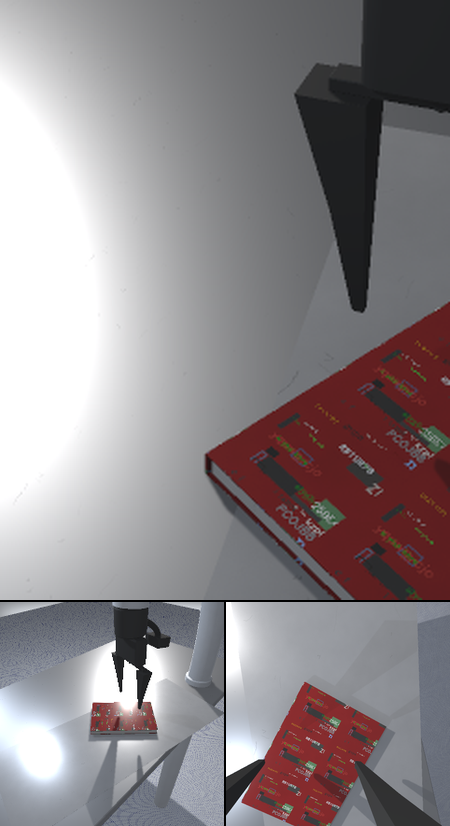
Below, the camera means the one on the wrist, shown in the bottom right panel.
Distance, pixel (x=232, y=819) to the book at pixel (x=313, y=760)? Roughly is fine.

15 cm.

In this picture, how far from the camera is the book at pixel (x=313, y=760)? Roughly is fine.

19 cm.

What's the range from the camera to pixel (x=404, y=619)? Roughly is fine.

20 cm.

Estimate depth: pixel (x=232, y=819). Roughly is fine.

20 cm.

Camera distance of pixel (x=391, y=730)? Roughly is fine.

22 cm.

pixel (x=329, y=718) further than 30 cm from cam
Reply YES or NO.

NO.

